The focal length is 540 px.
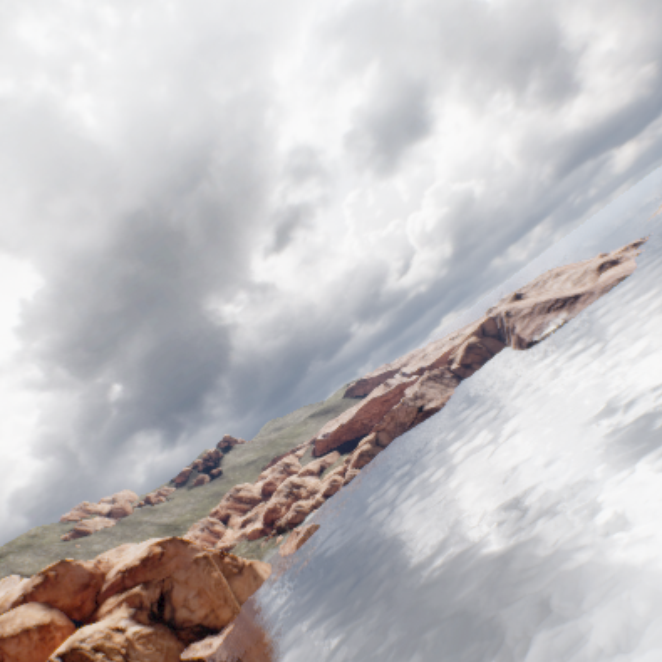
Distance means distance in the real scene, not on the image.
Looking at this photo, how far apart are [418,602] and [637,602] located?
2364 cm

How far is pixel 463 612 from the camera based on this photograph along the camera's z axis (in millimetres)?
44114

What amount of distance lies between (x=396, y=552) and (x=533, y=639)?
110ft

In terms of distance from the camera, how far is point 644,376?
66331 millimetres

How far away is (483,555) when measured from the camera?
51164 mm

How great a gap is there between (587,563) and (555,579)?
2637 millimetres

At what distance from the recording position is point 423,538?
65667 mm

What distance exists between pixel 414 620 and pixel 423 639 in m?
3.91

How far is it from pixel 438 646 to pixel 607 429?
31081 millimetres

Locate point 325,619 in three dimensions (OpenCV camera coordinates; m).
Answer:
(-0.75, 36.00, 62.59)

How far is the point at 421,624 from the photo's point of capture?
4678cm

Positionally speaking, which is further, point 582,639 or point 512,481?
point 512,481

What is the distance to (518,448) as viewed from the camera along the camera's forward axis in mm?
72703

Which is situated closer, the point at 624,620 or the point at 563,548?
the point at 624,620

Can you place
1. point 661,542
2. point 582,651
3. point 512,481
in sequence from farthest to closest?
point 512,481 → point 661,542 → point 582,651

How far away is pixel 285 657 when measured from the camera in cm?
5991

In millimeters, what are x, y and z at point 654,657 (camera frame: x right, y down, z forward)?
(17380, 17813, 27956)

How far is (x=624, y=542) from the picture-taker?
39.0 m

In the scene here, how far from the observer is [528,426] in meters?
78.3

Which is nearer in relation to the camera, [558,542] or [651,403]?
[558,542]

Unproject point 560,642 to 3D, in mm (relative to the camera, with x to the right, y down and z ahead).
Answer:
(14822, 20439, 33433)

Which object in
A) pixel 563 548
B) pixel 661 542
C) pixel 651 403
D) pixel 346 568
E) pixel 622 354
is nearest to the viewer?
pixel 661 542

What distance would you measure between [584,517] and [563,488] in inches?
292
